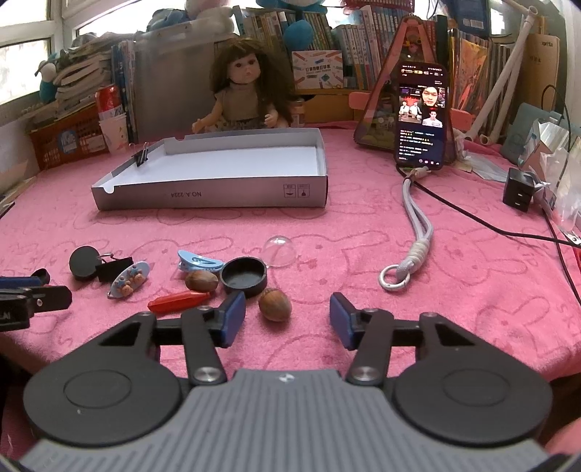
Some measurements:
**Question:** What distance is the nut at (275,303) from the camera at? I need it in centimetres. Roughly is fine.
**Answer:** around 16 centimetres

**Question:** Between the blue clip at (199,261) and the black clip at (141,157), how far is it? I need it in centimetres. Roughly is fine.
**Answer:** around 30 centimetres

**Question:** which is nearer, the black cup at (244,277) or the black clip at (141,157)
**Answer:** the black cup

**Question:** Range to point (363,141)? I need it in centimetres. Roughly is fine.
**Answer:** around 45 centimetres

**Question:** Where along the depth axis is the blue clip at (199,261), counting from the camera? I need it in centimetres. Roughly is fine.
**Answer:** around 20 centimetres

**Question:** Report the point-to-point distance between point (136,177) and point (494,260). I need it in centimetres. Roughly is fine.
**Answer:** around 49 centimetres

